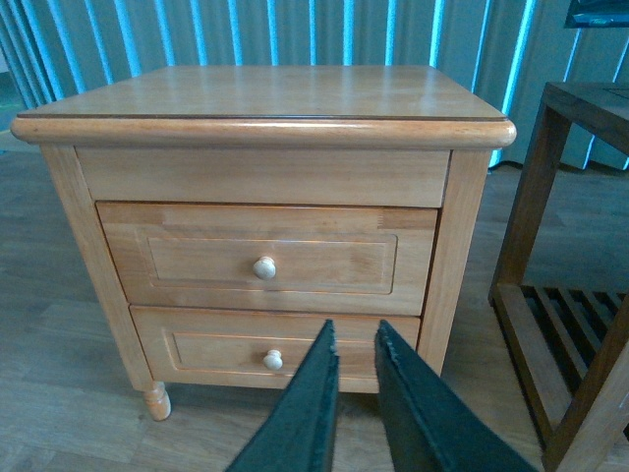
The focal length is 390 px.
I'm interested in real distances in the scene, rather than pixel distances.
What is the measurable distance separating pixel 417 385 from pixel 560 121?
73.1 centimetres

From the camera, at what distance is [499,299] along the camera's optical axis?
2.684ft

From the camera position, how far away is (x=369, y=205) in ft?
1.318

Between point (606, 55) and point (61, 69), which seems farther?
point (61, 69)

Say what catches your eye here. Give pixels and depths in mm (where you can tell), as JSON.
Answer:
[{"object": "dark wooden rack", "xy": [570, 295], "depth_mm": 820}, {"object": "round pale knob", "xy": [264, 267], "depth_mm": 430}, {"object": "honey-brown wooden cabinet", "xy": [265, 108]}]

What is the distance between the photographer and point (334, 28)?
54.95 inches

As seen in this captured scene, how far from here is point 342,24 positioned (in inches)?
54.44

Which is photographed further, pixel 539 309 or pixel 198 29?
pixel 198 29

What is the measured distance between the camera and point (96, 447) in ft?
1.985

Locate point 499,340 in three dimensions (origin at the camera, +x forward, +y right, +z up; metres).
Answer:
(0.778, 0.369, -0.200)

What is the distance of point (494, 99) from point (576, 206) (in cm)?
48.6

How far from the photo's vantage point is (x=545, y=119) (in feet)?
2.141

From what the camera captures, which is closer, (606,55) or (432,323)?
(432,323)

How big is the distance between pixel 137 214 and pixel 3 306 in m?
0.723

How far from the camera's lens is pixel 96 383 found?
2.320ft

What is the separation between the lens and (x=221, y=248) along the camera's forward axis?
439 mm

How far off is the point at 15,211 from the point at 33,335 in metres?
0.711

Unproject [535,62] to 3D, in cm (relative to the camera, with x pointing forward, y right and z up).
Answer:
(136.3, 77.3, 62.8)
